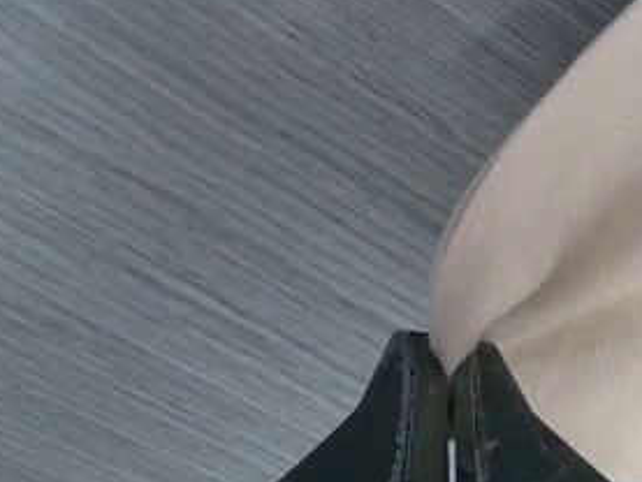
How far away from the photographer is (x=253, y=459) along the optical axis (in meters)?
0.22

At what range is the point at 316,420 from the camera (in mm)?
213

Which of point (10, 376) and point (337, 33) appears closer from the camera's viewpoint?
point (337, 33)

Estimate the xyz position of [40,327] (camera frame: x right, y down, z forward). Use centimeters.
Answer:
(-6.0, 1.9, 21.0)

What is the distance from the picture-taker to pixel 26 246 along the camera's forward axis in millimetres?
206

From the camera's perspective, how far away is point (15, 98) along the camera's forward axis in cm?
19.8

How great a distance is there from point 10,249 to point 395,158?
8.4cm

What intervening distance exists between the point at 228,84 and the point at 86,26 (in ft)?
0.10

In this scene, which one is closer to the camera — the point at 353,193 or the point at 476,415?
the point at 476,415

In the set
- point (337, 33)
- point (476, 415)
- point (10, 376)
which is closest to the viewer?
point (476, 415)

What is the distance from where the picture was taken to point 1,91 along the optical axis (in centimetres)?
19.8

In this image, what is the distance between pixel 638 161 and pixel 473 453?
0.13 meters

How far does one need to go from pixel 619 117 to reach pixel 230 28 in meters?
0.09

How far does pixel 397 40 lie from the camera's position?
192mm

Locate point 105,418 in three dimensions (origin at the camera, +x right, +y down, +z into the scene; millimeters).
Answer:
(-48, 40, 215)

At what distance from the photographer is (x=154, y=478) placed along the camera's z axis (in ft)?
0.72

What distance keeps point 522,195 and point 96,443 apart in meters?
0.11

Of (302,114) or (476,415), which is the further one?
(302,114)

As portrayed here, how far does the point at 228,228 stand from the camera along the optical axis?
20.3 centimetres

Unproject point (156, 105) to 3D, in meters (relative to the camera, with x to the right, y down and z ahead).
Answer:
(-0.033, -0.028, 0.197)

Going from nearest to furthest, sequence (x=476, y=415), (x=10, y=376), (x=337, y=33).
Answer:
(x=476, y=415) < (x=337, y=33) < (x=10, y=376)

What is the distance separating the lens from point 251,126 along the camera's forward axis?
0.20m

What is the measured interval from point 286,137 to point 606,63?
0.07 meters
